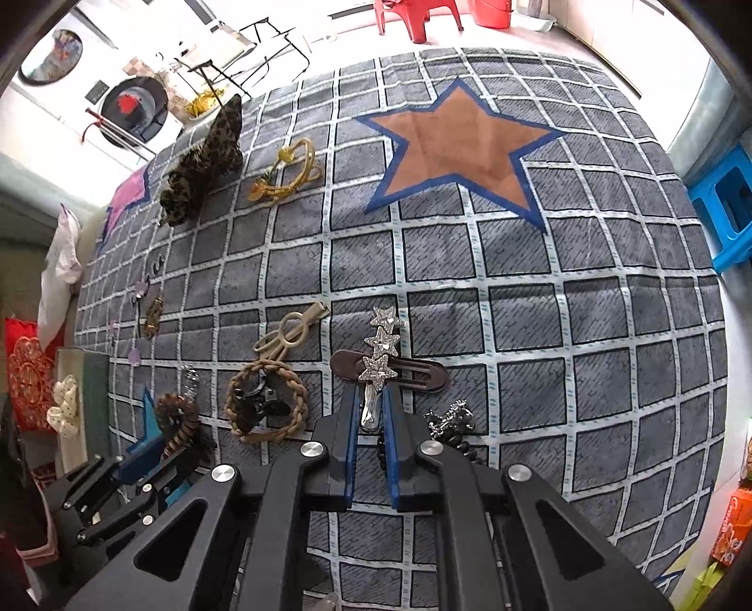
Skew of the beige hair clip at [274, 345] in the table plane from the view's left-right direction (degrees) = 35
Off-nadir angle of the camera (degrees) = 21
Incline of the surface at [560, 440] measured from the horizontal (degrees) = 0
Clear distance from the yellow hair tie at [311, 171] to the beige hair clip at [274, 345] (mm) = 88
